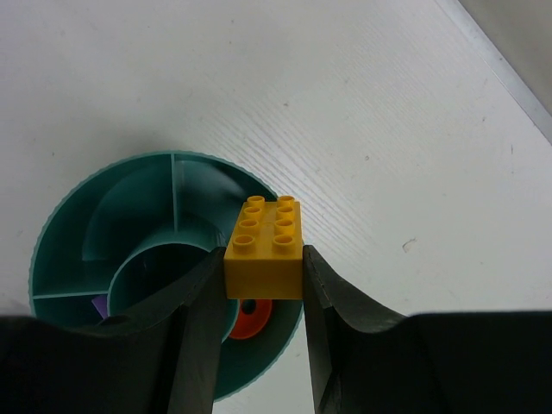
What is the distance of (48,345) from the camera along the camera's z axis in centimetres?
3.8

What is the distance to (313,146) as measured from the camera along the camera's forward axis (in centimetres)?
29.2

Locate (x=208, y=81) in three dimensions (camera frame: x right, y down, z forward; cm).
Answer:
(-5.5, -10.1, 26.8)

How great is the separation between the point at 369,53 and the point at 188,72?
0.15 meters

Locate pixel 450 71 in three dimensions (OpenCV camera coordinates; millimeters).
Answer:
(160, -128, 312)

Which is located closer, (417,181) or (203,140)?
(203,140)

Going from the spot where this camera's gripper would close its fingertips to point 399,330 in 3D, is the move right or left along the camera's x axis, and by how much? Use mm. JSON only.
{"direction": "right", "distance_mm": 19}

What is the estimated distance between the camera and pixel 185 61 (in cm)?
26.2

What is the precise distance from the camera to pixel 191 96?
0.27 m

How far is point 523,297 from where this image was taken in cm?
36.3

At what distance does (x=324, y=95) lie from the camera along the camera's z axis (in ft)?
0.95

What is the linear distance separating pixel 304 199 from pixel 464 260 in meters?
0.18

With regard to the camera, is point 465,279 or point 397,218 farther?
point 465,279

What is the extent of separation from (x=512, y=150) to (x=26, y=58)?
0.43 metres

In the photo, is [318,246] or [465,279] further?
[465,279]

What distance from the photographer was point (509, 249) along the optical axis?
351 mm

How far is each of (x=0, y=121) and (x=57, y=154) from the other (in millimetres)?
42

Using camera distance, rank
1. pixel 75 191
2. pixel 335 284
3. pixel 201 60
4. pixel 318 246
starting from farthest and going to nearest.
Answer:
pixel 318 246 > pixel 201 60 > pixel 75 191 > pixel 335 284

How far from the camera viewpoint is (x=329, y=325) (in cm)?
7.0

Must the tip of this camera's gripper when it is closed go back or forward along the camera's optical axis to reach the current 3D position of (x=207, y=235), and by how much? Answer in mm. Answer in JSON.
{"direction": "forward", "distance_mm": 47}

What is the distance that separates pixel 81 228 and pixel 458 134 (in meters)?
0.33

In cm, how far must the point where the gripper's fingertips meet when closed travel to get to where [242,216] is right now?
2.7

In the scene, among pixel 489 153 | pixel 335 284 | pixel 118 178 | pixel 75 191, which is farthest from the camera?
pixel 489 153

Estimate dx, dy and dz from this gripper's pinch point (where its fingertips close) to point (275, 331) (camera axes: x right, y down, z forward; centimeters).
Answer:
(0.4, 6.0, 7.1)

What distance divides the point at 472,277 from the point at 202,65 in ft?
1.07

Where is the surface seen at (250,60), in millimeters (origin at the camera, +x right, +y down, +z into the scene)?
(-22, -119, 273)

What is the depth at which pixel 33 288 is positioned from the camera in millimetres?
171
